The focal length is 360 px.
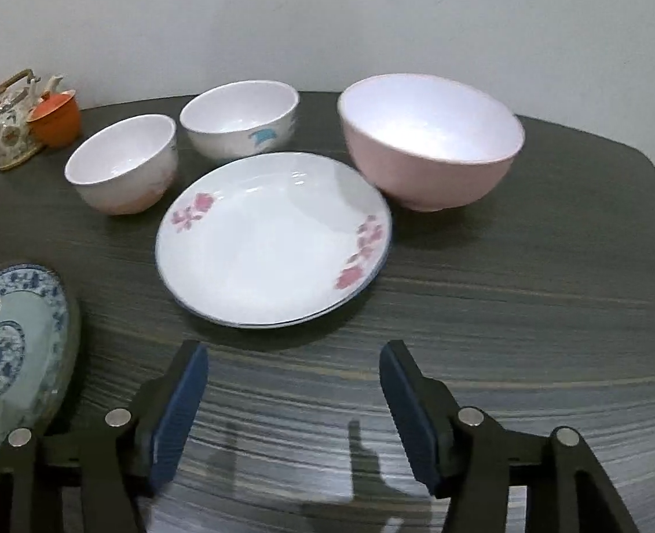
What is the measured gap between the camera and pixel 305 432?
0.592 feet

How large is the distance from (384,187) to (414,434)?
19.8 centimetres

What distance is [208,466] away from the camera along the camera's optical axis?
167mm

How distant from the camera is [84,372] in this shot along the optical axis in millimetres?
200

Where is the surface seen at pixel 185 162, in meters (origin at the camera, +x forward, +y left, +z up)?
(0.346, 0.149, 0.110)

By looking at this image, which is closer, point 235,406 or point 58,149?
point 235,406

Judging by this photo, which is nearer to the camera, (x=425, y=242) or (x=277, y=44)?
(x=425, y=242)

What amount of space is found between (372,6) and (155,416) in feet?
1.48

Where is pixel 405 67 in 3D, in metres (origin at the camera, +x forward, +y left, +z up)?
(0.401, -0.105, 0.251)

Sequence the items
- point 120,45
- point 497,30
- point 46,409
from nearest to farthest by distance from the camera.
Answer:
point 46,409
point 497,30
point 120,45

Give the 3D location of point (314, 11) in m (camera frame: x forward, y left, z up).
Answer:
(0.359, 0.008, 0.310)

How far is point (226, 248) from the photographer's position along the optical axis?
0.859 ft

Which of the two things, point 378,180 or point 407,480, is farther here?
point 378,180

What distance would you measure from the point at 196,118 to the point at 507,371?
343 mm

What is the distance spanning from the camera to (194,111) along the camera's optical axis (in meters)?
0.31

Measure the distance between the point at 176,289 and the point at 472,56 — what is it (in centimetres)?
42.7

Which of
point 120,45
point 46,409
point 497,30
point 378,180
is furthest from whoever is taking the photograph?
point 120,45

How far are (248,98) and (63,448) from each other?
354mm

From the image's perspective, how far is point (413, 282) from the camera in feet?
0.81

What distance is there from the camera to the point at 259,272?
0.25 metres

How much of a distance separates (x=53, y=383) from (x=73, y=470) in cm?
17.0

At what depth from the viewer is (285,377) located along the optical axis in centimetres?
20.4

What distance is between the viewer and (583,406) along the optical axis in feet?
0.60
